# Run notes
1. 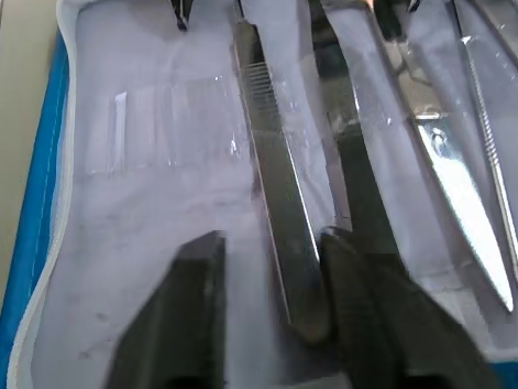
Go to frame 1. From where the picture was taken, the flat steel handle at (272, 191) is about 11.5 cm away.
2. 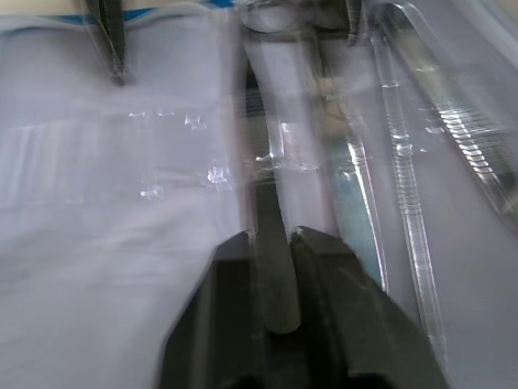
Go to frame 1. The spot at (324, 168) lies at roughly 11.8 cm from the camera.
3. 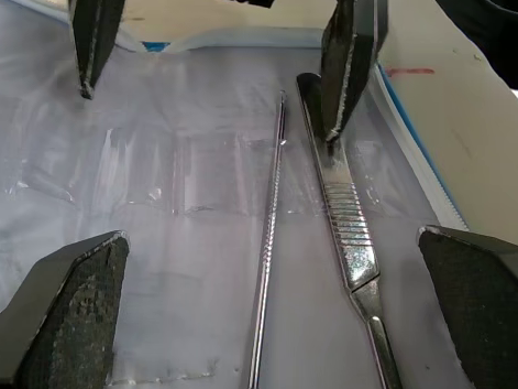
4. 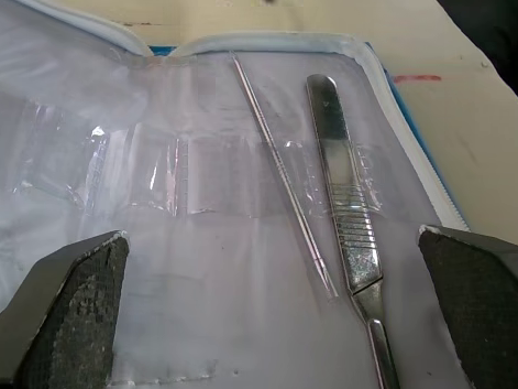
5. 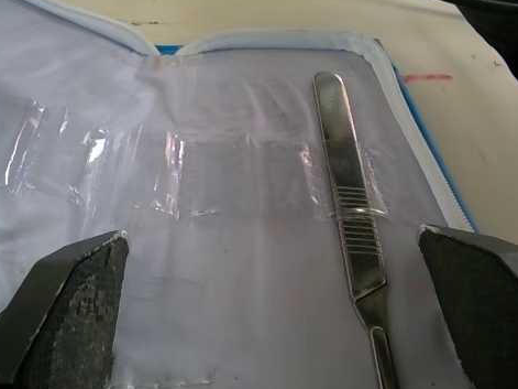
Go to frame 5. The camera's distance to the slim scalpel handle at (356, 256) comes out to 10.1 cm.
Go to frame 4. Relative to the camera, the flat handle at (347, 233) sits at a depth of 10.7 cm.
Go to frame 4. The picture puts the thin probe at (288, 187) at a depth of 11.5 cm.
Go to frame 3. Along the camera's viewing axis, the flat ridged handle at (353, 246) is 10.4 cm out.
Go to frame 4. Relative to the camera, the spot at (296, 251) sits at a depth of 10.3 cm.
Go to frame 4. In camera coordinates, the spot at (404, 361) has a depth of 8.7 cm.
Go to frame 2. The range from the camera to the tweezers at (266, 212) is 10.4 cm.
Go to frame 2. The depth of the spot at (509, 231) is 10.0 cm.
